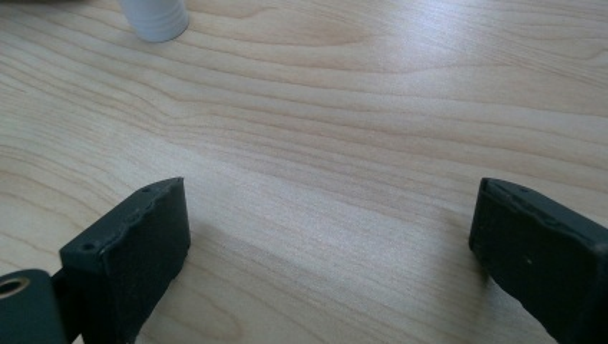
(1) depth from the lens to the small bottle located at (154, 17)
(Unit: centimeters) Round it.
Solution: Around 13 cm.
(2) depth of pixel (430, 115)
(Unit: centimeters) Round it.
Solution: Around 12 cm.
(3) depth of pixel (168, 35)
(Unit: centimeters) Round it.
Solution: Around 14 cm.
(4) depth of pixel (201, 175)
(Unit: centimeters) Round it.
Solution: Around 11 cm.
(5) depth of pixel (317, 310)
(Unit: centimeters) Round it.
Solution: Around 9 cm.
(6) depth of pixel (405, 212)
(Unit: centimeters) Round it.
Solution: Around 10 cm.
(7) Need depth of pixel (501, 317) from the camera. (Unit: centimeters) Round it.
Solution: Around 9 cm.
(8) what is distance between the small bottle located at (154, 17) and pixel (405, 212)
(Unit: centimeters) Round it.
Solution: Around 13 cm.
